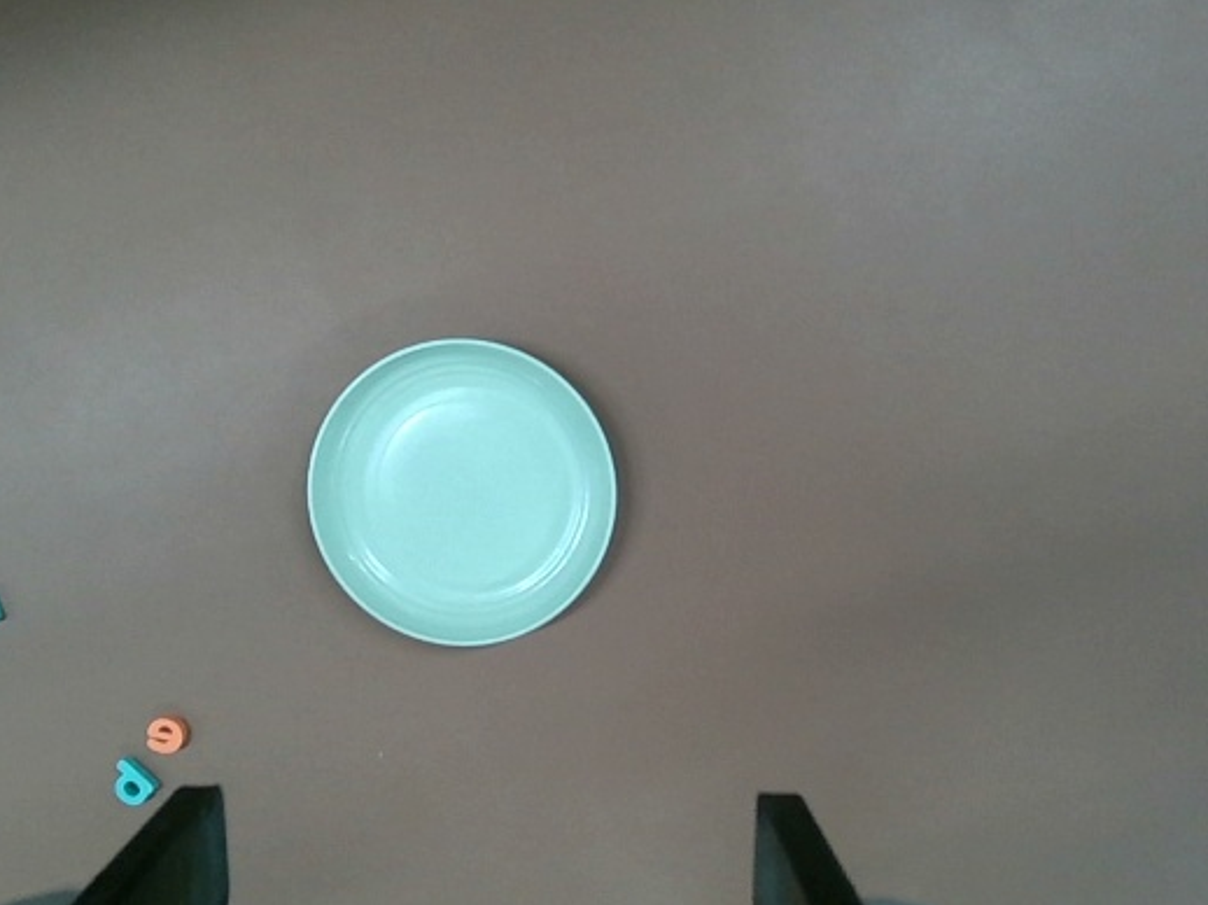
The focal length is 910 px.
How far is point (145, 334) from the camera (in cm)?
60.3
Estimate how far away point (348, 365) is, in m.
0.600
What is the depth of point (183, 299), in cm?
60.0
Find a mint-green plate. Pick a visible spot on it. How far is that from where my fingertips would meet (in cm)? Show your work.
Where the fingertips would meet: pixel (498, 812), depth ~ 16.4 cm
Mint-green plate: pixel (462, 467), depth ~ 60.0 cm
Forward = object depth - fingertip depth = 60.0 - 16.4 = 43.6 cm
Right of the fingertips ~ -5.2 cm
Down from the fingertips ~ -7.1 cm
Total distance = sqrt(forward**2 + right**2 + down**2) = sqrt(43.6**2 + (-5.2)**2 + (-7.1)**2) = 44.5 cm
